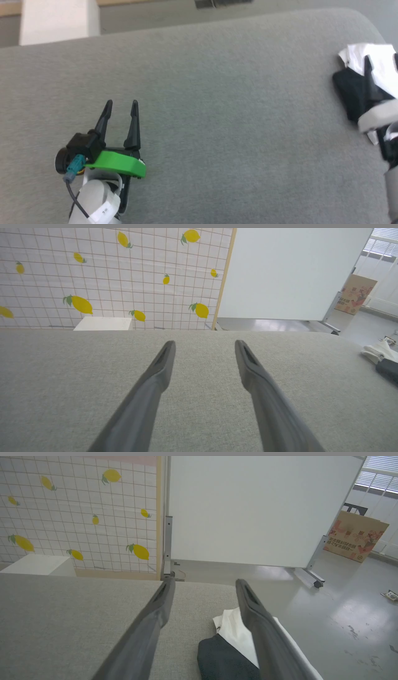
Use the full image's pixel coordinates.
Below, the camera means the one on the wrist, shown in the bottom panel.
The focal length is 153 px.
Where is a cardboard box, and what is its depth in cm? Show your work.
Position in the image: (355, 536)
Endpoints: (348, 558), (363, 516)
Size in the image = sqrt((363 - 348)^2 + (558 - 516)^2) = 45 px
Physical size: about 49.1 cm
Distance = focal length * physical size / size in the image = 153 * 49.1 / 45 = 166.9 cm
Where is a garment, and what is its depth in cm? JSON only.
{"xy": [231, 633], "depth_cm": 24.5}
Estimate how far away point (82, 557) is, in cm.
81.8
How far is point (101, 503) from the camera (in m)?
0.69
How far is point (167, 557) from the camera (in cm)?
106.7
